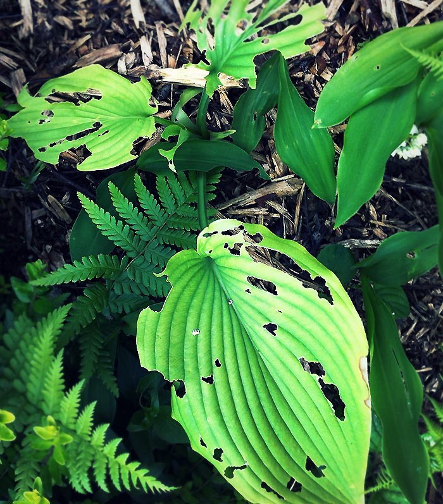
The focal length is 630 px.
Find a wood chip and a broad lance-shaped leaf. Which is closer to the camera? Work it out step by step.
Wood chip: pixel (100, 55), depth ≈ 63.6 cm
Broad lance-shaped leaf: pixel (263, 366), depth ≈ 53.8 cm
Compare the depths: 53.8 < 63.6
Answer: broad lance-shaped leaf
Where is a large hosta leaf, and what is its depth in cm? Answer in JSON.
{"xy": [86, 117], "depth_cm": 58.2}
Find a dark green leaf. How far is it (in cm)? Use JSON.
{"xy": [303, 140], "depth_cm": 58.4}
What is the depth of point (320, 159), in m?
0.58
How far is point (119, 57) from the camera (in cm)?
63.6
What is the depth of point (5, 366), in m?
0.54
